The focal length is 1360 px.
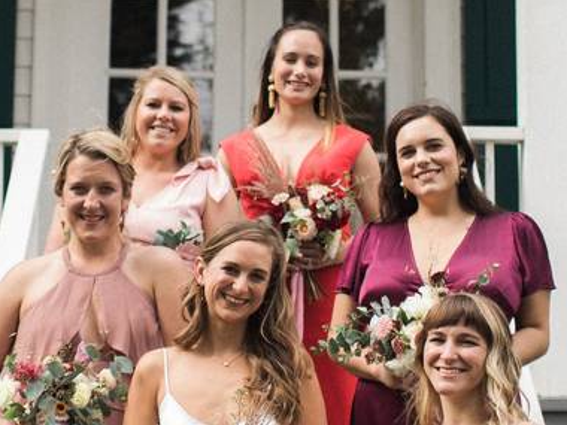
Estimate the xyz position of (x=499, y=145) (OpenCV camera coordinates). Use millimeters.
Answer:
(1020, -318, 6512)

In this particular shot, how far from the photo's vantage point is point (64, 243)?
11.9 ft

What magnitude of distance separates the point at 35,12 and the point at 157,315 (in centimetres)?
366

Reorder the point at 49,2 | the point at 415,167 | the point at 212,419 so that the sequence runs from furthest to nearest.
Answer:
the point at 49,2, the point at 415,167, the point at 212,419

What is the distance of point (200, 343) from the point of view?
10.0ft

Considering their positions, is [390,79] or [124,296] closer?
[124,296]

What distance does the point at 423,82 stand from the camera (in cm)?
667

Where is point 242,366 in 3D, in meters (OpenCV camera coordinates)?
(-0.09, 0.34, 3.03)

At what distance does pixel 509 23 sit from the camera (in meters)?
6.53

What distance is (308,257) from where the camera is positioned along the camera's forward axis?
3.92 m

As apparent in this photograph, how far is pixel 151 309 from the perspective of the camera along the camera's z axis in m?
3.29

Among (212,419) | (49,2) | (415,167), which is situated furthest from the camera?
(49,2)

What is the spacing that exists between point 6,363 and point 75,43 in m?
3.74

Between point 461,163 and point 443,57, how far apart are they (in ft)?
10.0

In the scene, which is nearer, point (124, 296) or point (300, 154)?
point (124, 296)

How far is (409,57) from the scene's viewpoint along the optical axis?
673 cm

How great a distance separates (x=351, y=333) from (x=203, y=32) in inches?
143

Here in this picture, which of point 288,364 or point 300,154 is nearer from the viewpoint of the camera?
point 288,364

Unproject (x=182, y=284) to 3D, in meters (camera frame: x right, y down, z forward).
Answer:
(-0.25, 0.18, 3.33)

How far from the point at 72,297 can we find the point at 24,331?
14 centimetres

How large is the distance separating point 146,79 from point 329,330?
2.96ft

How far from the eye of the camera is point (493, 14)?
6.53 meters

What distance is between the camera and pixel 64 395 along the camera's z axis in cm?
301
